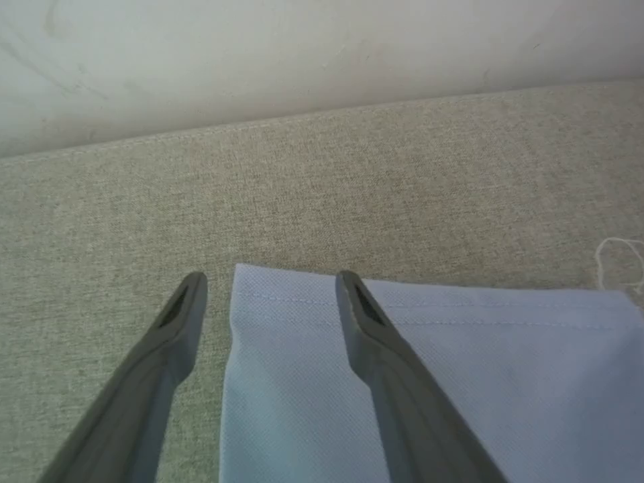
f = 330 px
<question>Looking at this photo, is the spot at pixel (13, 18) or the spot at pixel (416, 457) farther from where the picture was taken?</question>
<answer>the spot at pixel (13, 18)</answer>
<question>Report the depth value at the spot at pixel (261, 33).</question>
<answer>approximately 8.2 in</answer>
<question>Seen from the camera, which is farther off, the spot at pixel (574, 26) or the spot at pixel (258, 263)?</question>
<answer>the spot at pixel (574, 26)</answer>
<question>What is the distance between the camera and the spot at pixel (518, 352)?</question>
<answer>approximately 5.2 in</answer>
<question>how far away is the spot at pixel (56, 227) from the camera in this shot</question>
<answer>approximately 5.4 in</answer>
